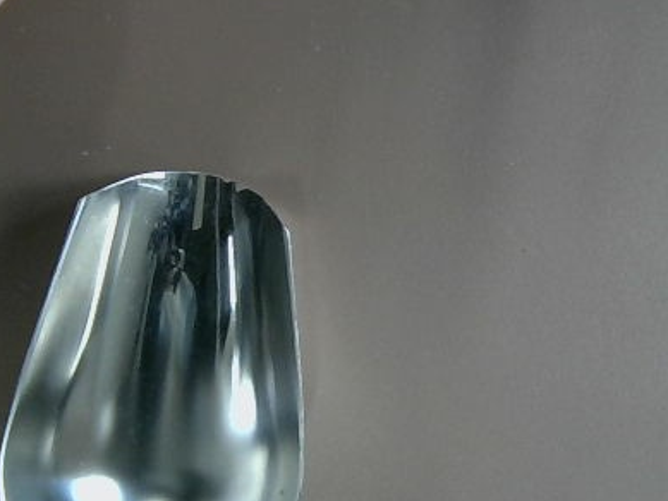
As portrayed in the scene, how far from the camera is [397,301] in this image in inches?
11.57

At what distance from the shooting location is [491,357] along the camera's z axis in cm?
29.6

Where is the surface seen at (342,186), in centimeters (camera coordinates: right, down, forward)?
(0.3, -2.3, 28.8)

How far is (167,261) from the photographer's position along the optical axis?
27.6 cm

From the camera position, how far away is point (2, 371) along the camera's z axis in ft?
0.988

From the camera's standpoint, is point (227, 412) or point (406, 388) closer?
point (227, 412)

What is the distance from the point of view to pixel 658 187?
0.285 m

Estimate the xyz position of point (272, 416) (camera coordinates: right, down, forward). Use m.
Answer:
(-0.021, 0.057, 0.273)

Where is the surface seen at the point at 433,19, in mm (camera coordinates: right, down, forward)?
(35, -81, 279)

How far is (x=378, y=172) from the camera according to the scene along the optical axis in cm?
28.7

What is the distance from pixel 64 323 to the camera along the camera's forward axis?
269mm

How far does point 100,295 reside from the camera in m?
0.272

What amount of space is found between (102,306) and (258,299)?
0.052 meters

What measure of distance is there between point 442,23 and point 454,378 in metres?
0.130

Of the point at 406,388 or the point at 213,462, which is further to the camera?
the point at 406,388

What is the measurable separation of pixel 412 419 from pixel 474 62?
13.4 cm

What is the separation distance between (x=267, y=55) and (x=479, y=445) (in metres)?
0.165

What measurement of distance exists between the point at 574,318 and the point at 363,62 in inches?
4.81

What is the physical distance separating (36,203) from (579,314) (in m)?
0.202

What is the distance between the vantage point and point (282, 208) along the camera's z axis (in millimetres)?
290
